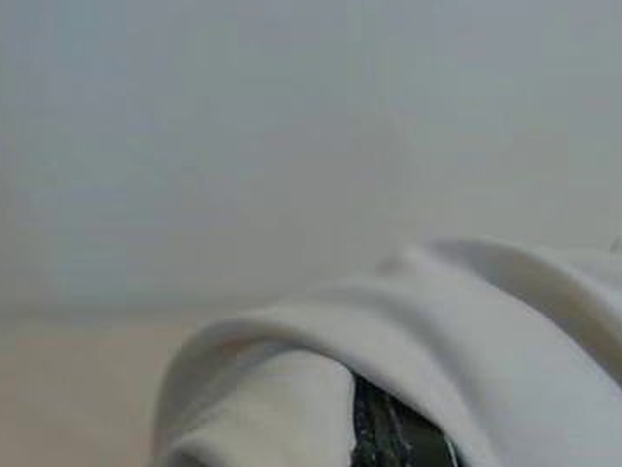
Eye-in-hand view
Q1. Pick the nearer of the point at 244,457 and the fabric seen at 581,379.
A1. point at 244,457

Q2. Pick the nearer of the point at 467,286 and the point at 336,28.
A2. point at 467,286

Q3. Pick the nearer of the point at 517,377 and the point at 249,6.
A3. point at 517,377

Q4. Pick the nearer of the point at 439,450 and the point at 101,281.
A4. point at 439,450

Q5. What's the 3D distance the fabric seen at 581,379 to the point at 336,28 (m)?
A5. 0.820

